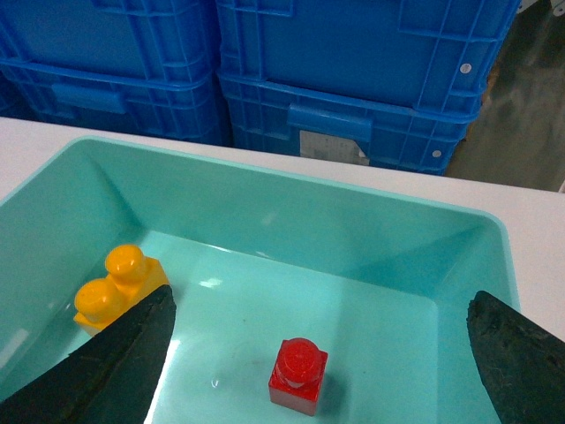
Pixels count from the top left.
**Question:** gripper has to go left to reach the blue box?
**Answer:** yes

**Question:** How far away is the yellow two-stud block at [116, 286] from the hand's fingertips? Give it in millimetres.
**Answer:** roughly 198 mm

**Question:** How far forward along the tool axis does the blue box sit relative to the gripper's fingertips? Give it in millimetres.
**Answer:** roughly 402 mm

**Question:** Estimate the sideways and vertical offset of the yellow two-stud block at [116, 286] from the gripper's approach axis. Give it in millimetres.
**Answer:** left: 133 mm and down: 95 mm

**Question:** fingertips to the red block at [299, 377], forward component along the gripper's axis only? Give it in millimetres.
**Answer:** roughly 53 mm

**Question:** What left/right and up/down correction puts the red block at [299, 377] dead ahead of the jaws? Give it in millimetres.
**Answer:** left: 4 mm and down: 109 mm

